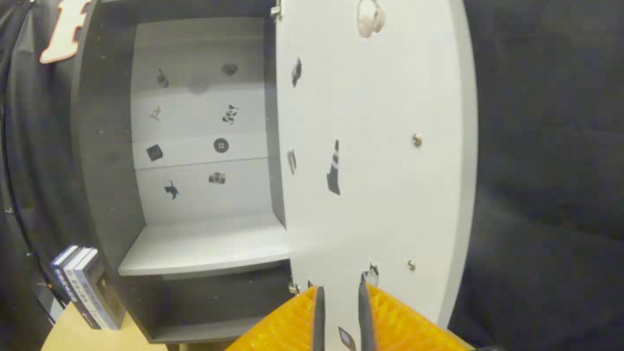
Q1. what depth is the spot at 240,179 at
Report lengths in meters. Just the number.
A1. 0.720

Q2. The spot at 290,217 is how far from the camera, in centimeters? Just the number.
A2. 45.6

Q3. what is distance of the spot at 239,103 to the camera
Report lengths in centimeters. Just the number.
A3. 69.5

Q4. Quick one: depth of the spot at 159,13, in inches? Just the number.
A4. 20.3

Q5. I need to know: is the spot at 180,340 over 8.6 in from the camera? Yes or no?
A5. Yes

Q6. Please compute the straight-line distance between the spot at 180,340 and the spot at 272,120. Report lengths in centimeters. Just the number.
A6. 59.5

